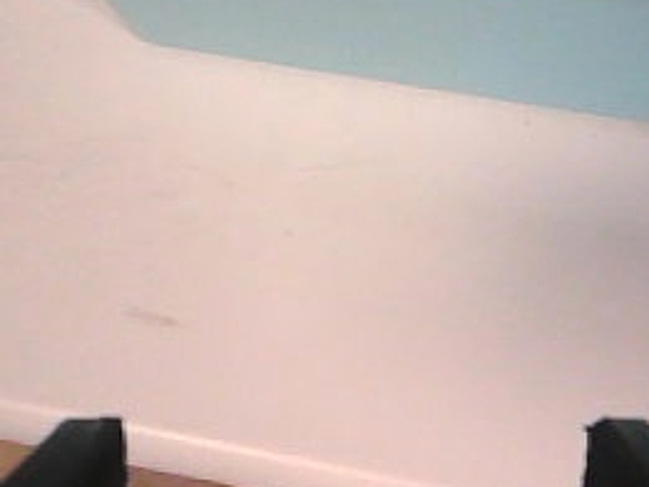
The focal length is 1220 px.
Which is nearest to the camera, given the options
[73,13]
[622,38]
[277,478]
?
[622,38]

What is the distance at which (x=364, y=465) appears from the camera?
13.03 inches

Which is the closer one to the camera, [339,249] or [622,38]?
[622,38]

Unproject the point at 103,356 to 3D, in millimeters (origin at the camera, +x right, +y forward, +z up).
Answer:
(-61, 339, -31)

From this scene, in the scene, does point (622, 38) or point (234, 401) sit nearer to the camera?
point (622, 38)

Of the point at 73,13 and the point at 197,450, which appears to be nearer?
the point at 197,450

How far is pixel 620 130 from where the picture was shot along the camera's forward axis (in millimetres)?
348

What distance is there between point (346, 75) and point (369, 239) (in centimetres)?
4.9

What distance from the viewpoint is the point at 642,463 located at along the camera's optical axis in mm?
102

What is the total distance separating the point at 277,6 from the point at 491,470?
0.14 m

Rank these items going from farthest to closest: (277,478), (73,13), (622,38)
(73,13), (277,478), (622,38)

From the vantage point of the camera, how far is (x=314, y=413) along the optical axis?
0.33 metres

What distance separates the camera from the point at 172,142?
0.35m

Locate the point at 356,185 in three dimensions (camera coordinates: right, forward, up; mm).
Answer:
(9, 347, 17)

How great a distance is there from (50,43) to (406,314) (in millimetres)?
131

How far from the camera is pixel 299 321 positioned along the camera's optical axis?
0.34 meters

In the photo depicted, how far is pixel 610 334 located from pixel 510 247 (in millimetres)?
36

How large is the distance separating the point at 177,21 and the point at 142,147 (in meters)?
0.04

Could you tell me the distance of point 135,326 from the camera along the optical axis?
0.34m

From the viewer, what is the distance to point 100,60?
35.8cm

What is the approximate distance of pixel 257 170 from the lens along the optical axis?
0.35 m

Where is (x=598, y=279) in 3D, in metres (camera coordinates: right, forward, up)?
(0.076, 0.339, -0.010)

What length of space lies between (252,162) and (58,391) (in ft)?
0.27
